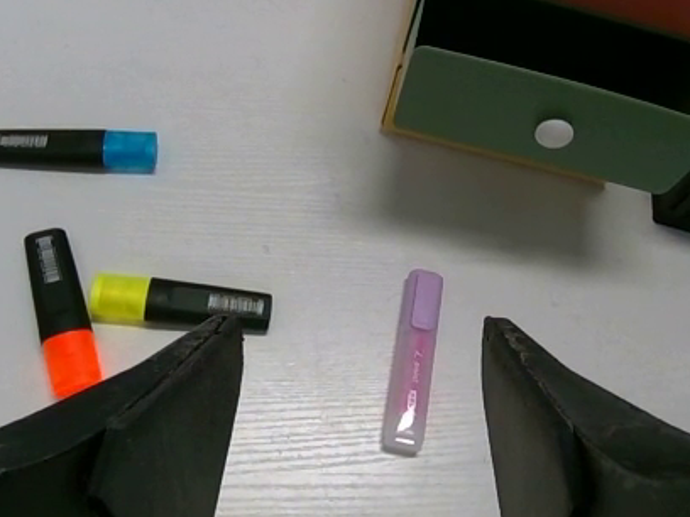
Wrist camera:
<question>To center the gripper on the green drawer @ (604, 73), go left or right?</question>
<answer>Right!</answer>
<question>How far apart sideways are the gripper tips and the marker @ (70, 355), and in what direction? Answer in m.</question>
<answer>Probably 0.168m to the left.</answer>
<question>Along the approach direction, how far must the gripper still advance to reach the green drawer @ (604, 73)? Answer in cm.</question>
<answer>About 28.8cm, forward only.</answer>
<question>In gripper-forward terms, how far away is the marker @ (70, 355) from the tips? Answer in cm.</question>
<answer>10.5cm in the pointing direction.</answer>
